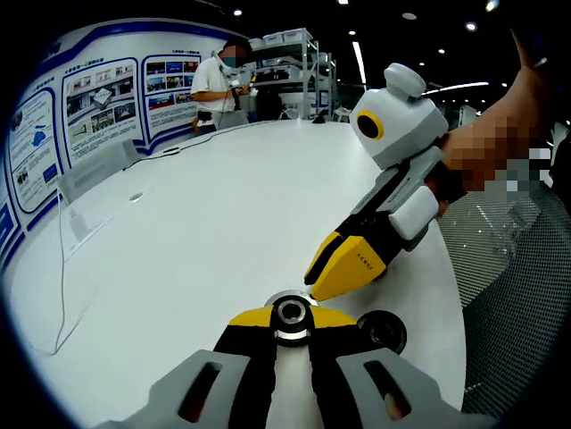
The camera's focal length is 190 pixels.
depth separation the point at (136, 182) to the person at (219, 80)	0.664 meters
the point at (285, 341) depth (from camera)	0.108 meters
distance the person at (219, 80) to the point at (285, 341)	1.607 meters
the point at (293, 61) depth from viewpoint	2.831 meters
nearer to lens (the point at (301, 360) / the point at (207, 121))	the point at (301, 360)
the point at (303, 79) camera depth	1.808 meters
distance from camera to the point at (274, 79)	1.932 meters
